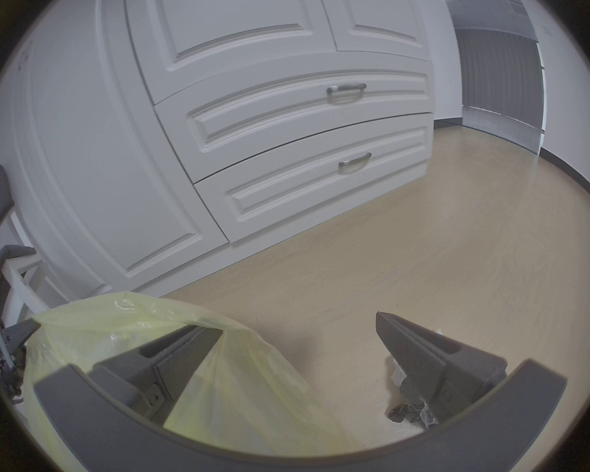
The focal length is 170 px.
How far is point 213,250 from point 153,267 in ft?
0.63

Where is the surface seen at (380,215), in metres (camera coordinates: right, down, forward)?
(0.263, -0.063, 0.478)

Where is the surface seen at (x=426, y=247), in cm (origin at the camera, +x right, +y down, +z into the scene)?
(32.7, 2.9, 34.9)

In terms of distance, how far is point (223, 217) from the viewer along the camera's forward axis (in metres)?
0.39

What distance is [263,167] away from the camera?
13.86 inches

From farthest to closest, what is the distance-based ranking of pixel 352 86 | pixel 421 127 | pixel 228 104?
pixel 421 127 > pixel 352 86 > pixel 228 104

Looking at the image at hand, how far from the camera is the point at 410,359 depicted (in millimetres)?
57

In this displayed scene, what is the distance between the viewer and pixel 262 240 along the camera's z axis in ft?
1.56

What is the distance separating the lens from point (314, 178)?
1.344 ft

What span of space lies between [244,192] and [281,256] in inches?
7.90

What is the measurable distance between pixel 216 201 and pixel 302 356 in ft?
1.21

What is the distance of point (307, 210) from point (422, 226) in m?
0.34

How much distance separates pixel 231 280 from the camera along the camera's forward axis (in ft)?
1.46

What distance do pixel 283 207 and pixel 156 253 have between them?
37.3 centimetres

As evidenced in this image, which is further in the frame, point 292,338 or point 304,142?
point 304,142

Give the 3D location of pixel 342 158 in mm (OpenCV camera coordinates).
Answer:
(125, -202, 401)

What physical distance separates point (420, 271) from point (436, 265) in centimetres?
4.3

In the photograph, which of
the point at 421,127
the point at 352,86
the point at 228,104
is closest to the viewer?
the point at 228,104

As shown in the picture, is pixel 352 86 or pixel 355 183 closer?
pixel 352 86

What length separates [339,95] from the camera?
30.2 cm

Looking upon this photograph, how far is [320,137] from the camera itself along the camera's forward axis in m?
0.35

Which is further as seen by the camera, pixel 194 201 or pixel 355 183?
pixel 355 183

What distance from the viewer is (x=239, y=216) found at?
0.40 m
